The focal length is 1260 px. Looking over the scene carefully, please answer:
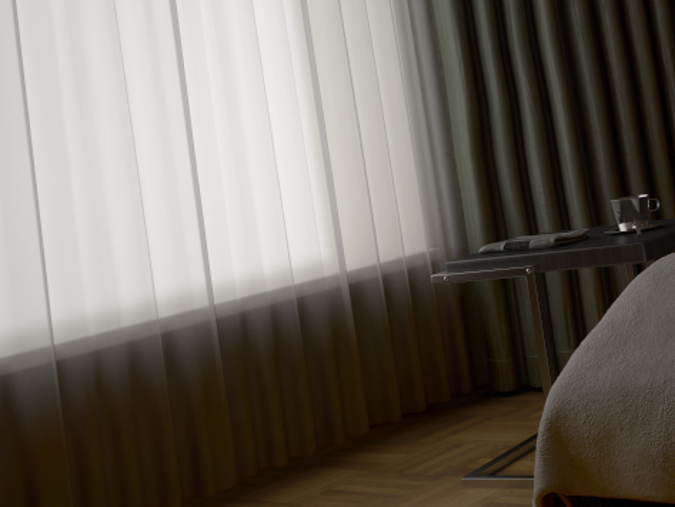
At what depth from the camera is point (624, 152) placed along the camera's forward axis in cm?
388

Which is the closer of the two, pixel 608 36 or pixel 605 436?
pixel 605 436

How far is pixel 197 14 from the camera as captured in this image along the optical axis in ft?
10.9

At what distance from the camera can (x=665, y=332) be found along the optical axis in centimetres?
217

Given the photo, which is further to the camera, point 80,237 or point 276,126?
point 276,126

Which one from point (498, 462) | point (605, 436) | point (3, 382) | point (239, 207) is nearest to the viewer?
point (605, 436)

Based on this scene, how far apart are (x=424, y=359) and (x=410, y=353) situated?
101 mm

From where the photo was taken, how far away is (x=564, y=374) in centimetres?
222

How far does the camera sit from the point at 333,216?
358cm

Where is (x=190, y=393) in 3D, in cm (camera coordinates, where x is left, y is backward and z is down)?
(35, -324, 33)

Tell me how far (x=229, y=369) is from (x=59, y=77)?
34.0 inches

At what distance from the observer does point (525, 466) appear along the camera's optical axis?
10.3 feet

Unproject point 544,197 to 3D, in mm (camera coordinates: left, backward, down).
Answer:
(-635, -3871, -166)

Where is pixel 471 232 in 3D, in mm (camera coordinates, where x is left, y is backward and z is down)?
(-417, -3960, -64)

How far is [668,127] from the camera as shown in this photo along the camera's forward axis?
394 centimetres

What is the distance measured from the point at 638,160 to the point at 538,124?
13.2 inches

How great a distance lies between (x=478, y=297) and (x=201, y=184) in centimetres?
108

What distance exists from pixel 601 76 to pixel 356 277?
997 millimetres

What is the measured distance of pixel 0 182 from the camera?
2.91m

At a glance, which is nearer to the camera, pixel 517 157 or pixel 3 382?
pixel 3 382

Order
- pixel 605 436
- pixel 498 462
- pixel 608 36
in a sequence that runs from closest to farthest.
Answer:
pixel 605 436 < pixel 498 462 < pixel 608 36

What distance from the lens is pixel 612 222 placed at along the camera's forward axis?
3.87 m

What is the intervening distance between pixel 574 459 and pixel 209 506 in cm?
140
